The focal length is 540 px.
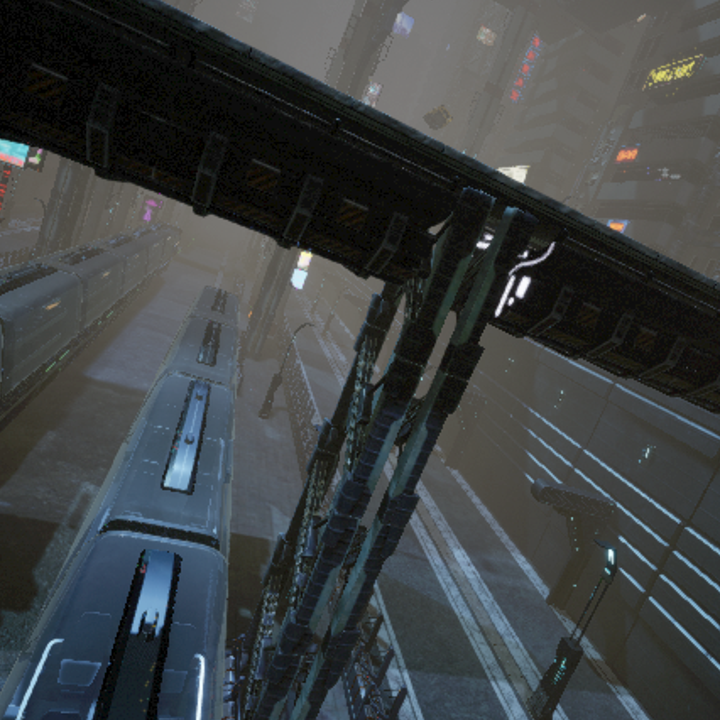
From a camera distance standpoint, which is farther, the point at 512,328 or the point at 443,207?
the point at 512,328

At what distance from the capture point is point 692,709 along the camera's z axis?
15.9 m

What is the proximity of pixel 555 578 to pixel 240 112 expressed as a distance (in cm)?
2249

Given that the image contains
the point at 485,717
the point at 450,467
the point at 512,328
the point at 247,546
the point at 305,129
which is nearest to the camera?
the point at 305,129

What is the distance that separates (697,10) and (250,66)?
47806mm

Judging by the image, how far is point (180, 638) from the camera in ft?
27.7

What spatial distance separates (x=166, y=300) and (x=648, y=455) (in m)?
44.0

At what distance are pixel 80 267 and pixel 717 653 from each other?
33.0 metres

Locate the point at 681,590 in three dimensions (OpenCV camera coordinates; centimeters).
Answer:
(1068, 761, 1717)

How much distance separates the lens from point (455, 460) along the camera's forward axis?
3277 cm

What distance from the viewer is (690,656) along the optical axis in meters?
16.2

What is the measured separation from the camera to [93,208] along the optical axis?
142 feet

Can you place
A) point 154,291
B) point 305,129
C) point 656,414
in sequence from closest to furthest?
point 305,129 < point 656,414 < point 154,291

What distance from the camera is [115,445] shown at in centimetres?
2369

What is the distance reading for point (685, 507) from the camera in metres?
18.0

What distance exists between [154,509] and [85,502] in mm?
8047

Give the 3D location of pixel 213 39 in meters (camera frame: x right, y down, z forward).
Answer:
(-1.57, -3.50, 6.00)

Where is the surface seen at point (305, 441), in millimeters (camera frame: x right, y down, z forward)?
(-2546, 3962, 26544)

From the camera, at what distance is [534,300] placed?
29.0ft

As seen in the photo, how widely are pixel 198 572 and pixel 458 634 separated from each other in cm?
1147

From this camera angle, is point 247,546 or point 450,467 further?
point 450,467

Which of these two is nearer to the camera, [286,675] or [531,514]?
[286,675]

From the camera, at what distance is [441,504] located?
27.2 m
